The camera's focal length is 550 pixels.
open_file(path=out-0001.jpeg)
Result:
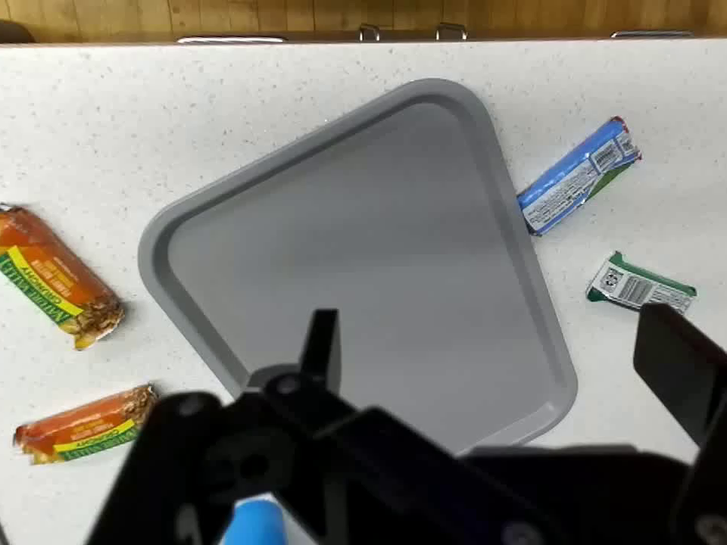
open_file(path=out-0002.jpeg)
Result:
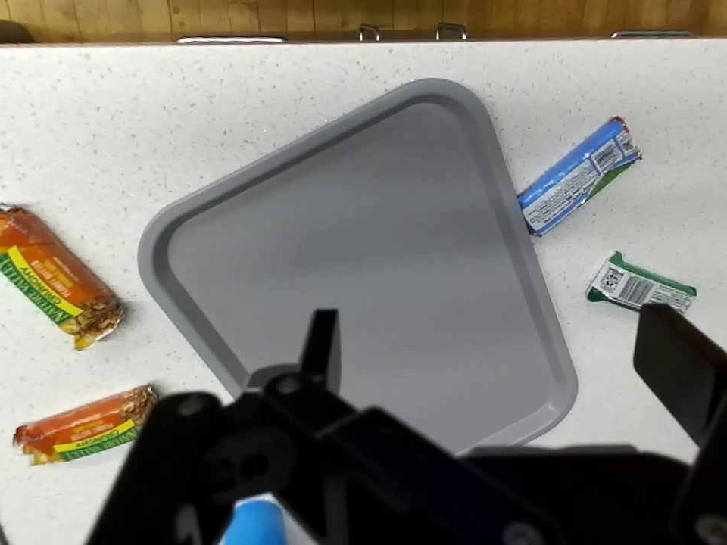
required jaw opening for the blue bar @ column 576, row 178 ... 45mm
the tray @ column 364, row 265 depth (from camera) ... 490mm
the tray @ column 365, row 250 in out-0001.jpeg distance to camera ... 484mm
